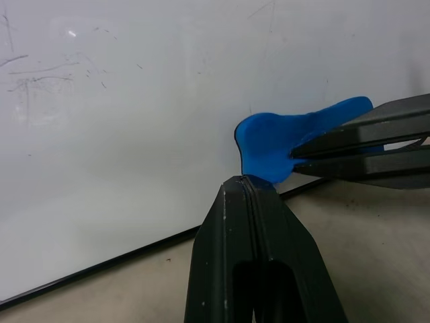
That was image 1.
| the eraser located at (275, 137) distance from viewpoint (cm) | 11.8 |
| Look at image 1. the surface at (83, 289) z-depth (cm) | 11.1 |
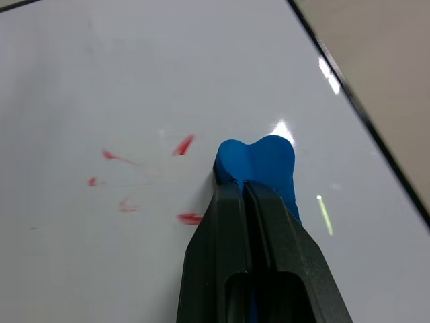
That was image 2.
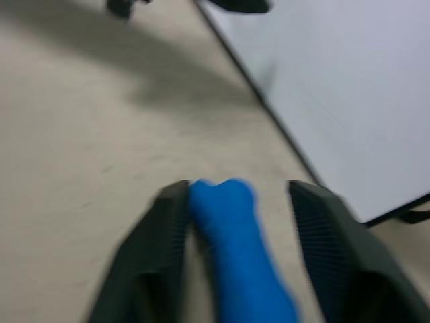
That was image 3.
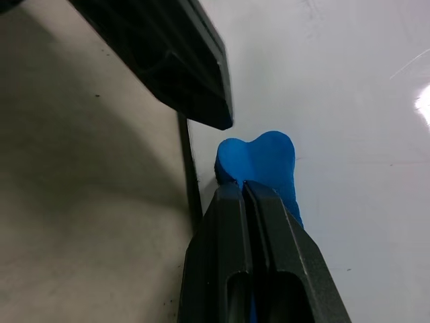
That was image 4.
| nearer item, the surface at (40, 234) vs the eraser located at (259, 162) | surface at (40, 234) |
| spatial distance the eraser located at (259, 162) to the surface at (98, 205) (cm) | 6.4 |
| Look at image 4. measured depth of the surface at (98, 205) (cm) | 8.8 |
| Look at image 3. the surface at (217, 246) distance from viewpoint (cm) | 10.9 |
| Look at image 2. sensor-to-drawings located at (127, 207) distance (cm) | 11.8 |
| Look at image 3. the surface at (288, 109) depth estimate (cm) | 20.9 |
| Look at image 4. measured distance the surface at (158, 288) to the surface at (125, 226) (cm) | 2.4 |
